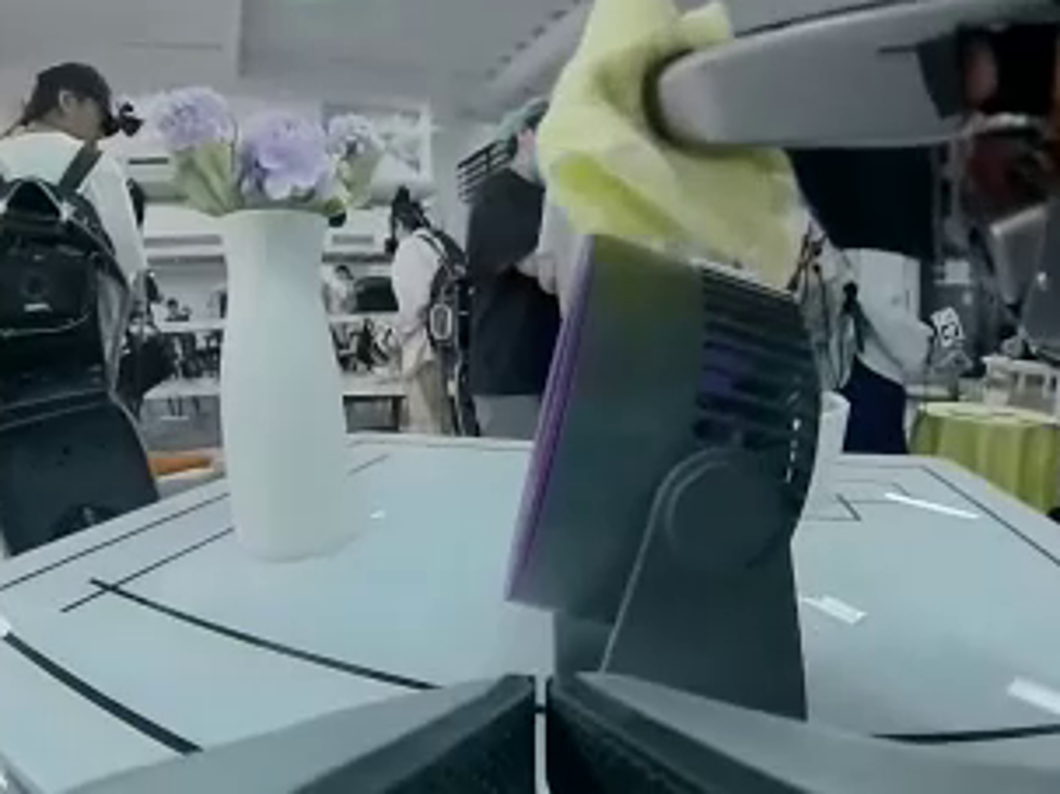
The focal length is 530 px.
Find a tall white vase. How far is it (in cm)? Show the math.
Position in the image: (295, 508)
Opposite edges: (221, 390), (336, 377)
Size in pixels = √((336 − 221)² + (390 − 377)²) = 116 px
True size ≈ 8.0 cm
Distance from the camera = focal length × true size / size in pixels = 530 × 8.0 / 116 = 36.6 cm
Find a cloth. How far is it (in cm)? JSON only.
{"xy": [627, 183], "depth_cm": 13.5}
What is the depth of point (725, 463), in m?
0.131
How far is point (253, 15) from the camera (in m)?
2.471
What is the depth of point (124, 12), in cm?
202.4
